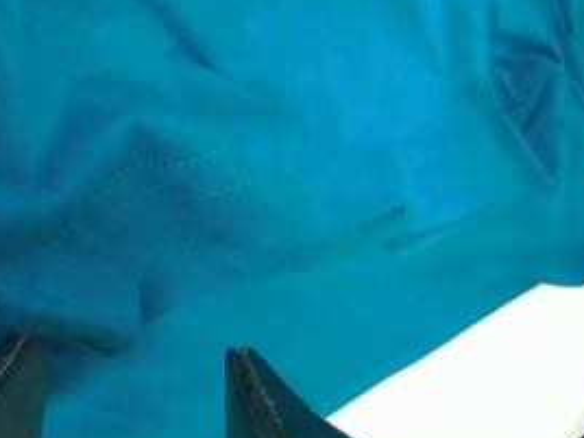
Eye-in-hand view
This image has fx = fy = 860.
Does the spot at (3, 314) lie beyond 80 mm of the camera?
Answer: Yes
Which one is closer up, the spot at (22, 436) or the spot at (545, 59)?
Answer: The spot at (22, 436)
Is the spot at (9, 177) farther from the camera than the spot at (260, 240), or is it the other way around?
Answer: The spot at (260, 240)
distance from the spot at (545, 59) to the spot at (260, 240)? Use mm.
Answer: About 113 mm
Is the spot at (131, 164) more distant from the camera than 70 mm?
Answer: Yes
